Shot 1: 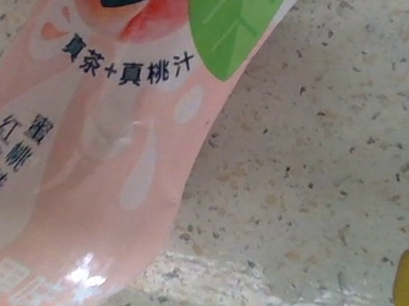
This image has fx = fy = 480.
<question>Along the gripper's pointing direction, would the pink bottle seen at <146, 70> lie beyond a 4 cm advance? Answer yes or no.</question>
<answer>no</answer>
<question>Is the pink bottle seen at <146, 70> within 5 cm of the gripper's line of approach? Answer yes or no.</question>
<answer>yes</answer>
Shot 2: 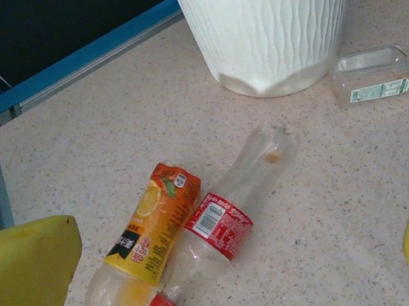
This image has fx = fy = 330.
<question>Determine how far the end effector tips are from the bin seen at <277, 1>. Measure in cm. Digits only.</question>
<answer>29.9</answer>
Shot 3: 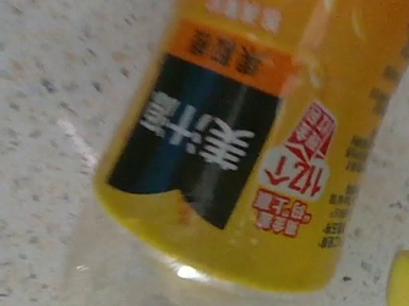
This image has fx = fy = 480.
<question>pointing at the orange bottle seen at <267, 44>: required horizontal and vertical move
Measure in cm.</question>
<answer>1.7 right, 4.2 up</answer>
